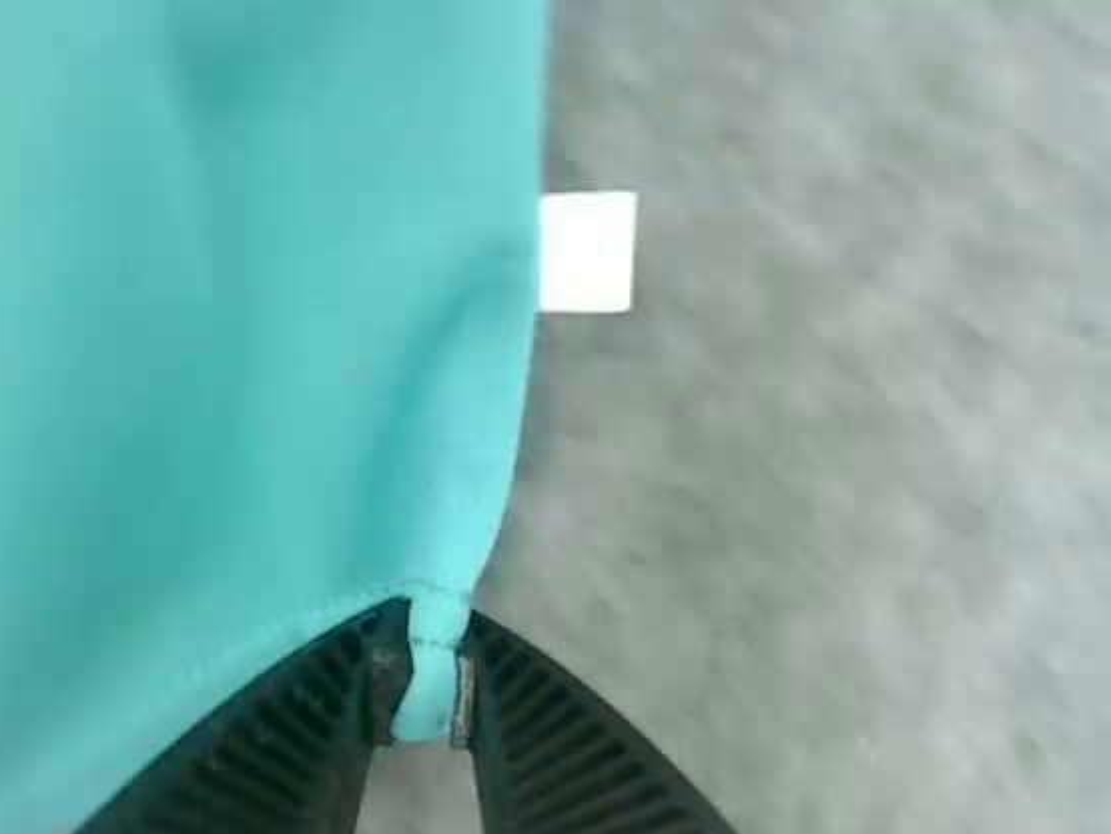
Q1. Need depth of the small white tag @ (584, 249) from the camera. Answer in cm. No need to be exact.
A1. Estimated at 12 cm.

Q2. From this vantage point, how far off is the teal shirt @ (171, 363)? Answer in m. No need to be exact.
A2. The depth is 0.11 m.

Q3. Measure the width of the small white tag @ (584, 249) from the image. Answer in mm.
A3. Around 13 mm, I'd say.

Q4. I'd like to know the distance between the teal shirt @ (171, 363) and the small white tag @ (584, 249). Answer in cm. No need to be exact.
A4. Looks like 6 cm.

